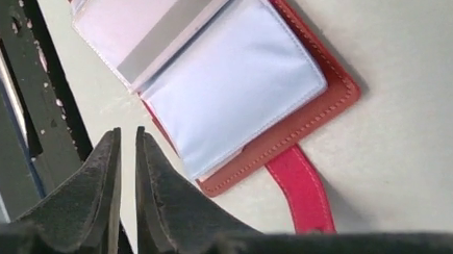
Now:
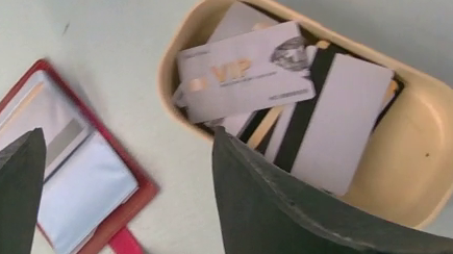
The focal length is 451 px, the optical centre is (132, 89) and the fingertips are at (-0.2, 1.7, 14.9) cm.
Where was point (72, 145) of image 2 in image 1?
[210, 8]
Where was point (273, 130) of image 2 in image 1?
out of view
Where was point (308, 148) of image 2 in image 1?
out of view
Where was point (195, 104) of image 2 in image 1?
out of view
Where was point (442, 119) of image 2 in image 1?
out of view
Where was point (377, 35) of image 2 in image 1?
out of view
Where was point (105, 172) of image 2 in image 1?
[268, 56]
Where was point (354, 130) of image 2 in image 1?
out of view
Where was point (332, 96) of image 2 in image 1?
out of view
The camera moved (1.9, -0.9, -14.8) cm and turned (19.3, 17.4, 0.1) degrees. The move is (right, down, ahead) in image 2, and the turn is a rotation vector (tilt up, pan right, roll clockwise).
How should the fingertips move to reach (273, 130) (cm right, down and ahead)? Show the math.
Same point in image 1: out of view, so can't triangulate
Depth ≈ 30.0 cm
Right of the camera = (x - centre x) × depth / focal length = (273 - 132) × 30.0 / 451 = 9.4 cm
Down from the camera = (y - centre y) × depth / focal length = (130 - 89) × 30.0 / 451 = 2.7 cm
Offset = (right, down, depth) - fingertips = (9.4, 2.7, 30.0) - (-0.2, 1.7, 14.9) = (9.6, 1.0, 15.1) cm
Between the fingers? no
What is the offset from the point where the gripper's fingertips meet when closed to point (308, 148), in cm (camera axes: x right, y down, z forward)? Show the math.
Same point in image 1: out of view, so can't triangulate
Depth ≈ 29.1 cm
Right of the camera = (x - centre x) × depth / focal length = (308 - 132) × 29.1 / 451 = 11.4 cm
Down from the camera = (y - centre y) × depth / focal length = (148 - 89) × 29.1 / 451 = 3.8 cm
Offset = (right, down, depth) - fingertips = (11.4, 3.8, 29.1) - (-0.2, 1.7, 14.9) = (11.6, 2.1, 14.2) cm
Between the fingers? no
